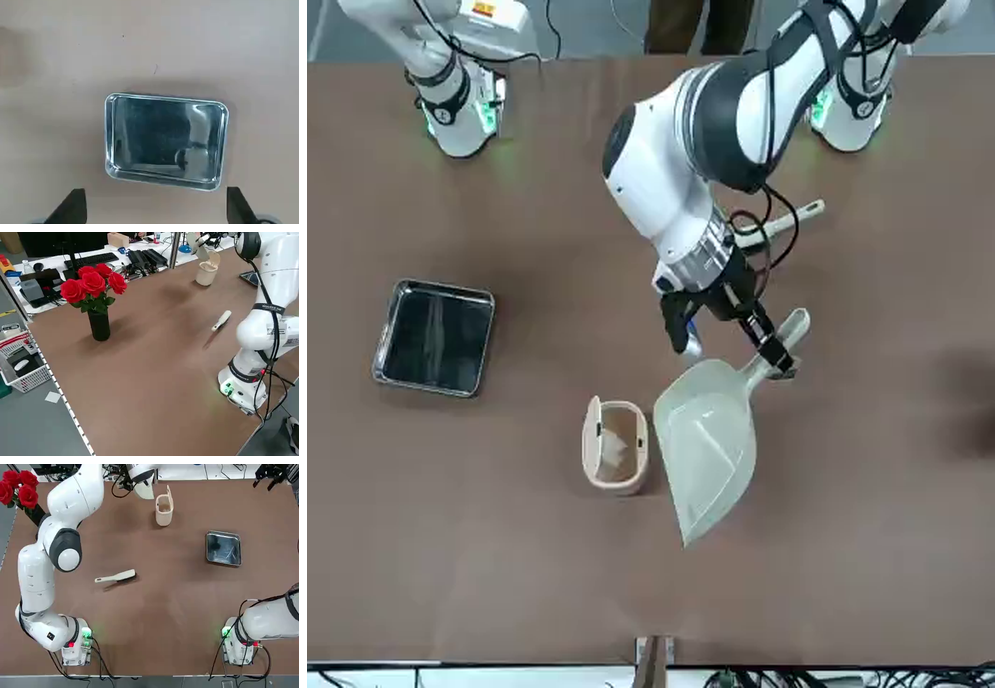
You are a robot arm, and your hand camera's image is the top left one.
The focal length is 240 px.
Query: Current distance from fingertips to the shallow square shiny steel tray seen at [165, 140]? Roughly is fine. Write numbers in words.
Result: thirty-eight centimetres
